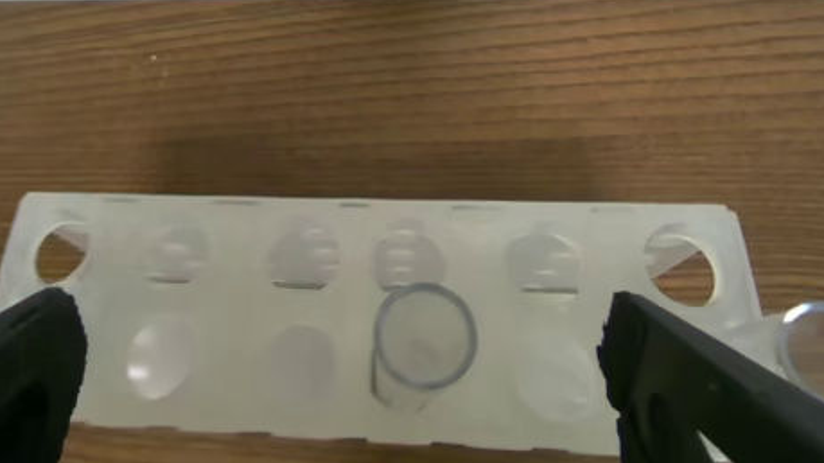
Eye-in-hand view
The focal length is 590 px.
(1) Consider the upright tube. Is the rack at pixel <218, 255> to its right or its left in the image?
A. left B. right
Solution: A
(2) On screen, is the rack at pixel <218, 255> positioned down or up compared with the upright tube?
A. up B. down
Solution: A
